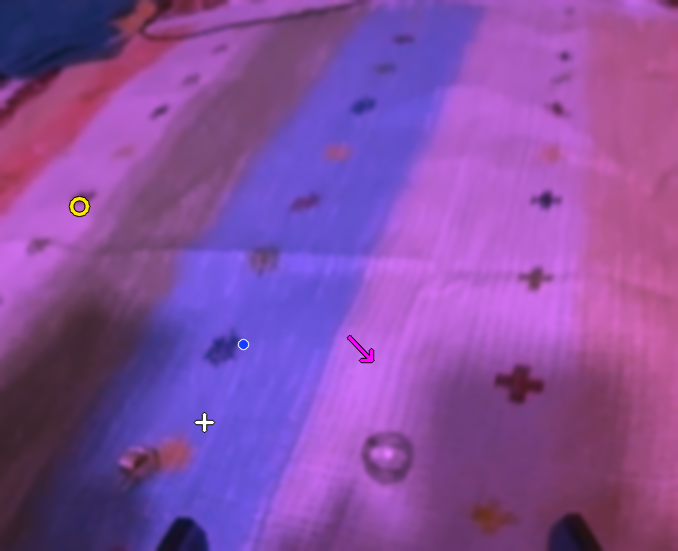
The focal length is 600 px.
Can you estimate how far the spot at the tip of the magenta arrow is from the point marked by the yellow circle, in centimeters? 27.9 centimeters
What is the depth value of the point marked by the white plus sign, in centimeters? 25.7 centimeters
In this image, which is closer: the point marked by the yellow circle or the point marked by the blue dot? The point marked by the blue dot
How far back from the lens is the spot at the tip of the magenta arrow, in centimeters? 25.9 centimeters
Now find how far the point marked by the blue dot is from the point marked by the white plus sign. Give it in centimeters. 4.5 centimeters
